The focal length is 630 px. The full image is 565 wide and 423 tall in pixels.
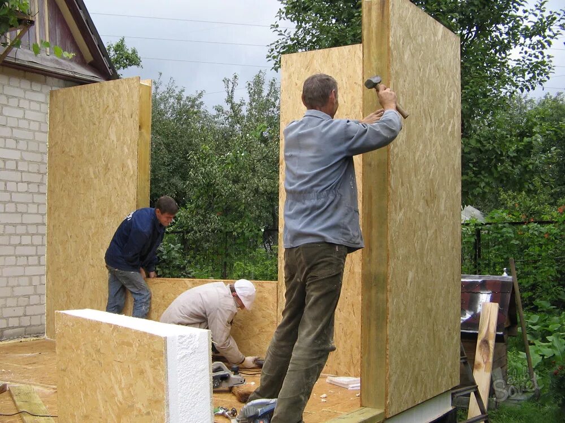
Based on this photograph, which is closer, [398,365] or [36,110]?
[398,365]

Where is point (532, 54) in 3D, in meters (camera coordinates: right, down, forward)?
(3.94, -2.47, 9.89)

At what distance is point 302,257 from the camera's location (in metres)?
3.51

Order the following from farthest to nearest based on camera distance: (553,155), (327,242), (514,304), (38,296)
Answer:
(553,155), (38,296), (514,304), (327,242)

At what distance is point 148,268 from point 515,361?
427 cm

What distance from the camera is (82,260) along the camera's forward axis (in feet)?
25.1

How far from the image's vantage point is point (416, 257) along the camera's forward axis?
4.27 meters

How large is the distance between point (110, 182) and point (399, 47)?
4424 millimetres

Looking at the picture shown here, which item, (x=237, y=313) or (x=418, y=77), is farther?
(x=237, y=313)

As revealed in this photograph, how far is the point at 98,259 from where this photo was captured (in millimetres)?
7473

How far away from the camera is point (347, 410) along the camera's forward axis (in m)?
4.21

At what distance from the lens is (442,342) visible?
462 centimetres

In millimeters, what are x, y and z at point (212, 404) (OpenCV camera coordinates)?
(-263, 724, 2352)

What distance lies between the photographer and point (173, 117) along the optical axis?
2939cm

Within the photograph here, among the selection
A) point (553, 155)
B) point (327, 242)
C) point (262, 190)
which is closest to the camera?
point (327, 242)

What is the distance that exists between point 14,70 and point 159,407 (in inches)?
264

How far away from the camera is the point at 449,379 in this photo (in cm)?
471

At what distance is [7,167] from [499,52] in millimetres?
7318

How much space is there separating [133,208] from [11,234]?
5.83ft

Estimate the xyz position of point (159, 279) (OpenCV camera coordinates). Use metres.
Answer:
(-1.35, 0.75, 6.92)

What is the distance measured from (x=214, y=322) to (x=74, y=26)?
5473 mm

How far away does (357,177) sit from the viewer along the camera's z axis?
5.63 metres

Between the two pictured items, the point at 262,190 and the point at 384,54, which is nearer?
the point at 384,54
